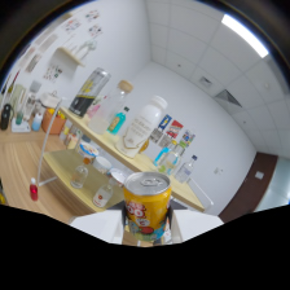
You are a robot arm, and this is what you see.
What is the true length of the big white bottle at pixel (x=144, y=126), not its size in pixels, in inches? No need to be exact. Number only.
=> 6
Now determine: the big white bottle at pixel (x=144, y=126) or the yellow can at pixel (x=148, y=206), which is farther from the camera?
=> big white bottle
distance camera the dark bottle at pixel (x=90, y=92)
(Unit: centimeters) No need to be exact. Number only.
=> 24
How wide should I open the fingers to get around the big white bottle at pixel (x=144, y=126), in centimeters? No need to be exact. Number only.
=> 4
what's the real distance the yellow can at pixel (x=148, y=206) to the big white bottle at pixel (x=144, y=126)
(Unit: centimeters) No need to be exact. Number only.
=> 17
